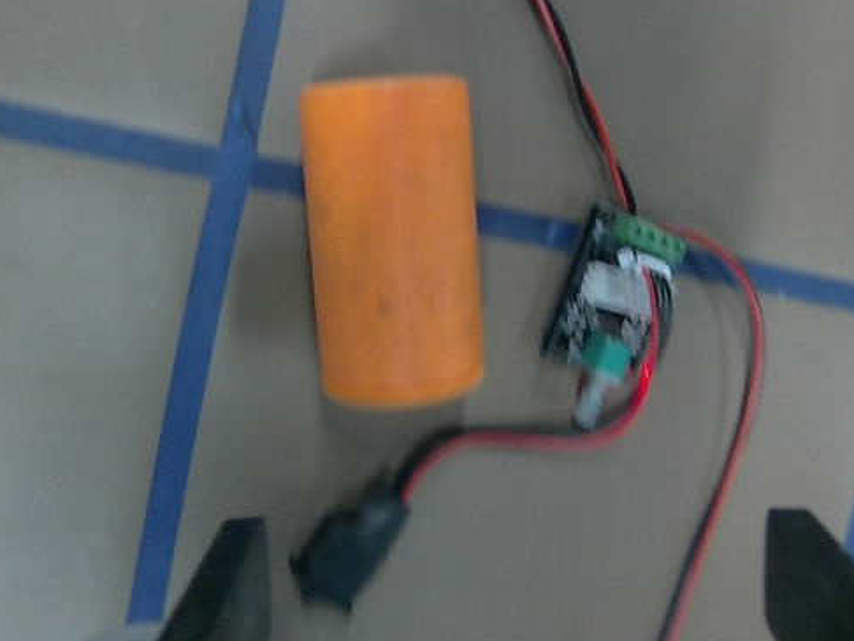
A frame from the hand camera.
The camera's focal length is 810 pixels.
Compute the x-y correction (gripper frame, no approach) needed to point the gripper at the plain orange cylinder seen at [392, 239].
left: 2.7 cm / up: 5.1 cm

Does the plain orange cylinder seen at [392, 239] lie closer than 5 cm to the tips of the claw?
no

